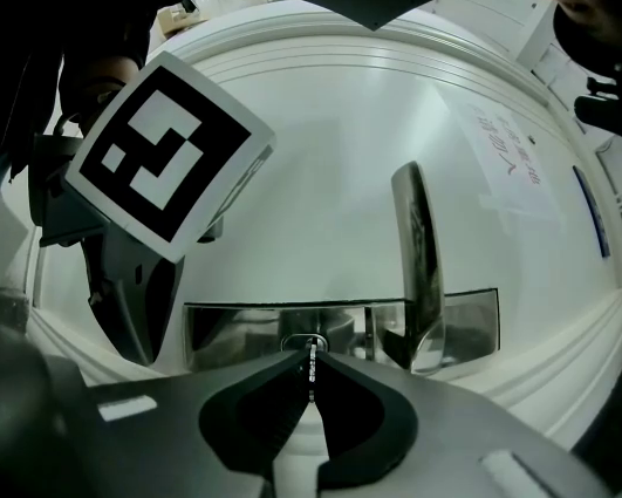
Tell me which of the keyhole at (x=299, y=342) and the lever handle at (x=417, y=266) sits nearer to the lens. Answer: The lever handle is closest.
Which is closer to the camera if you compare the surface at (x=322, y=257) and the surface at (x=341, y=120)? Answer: Should be the surface at (x=322, y=257).
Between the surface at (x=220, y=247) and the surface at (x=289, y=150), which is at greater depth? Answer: The surface at (x=289, y=150) sits farther back.
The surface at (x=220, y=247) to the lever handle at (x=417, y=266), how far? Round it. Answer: About 18 centimeters apart.
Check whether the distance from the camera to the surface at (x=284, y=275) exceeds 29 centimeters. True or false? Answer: false
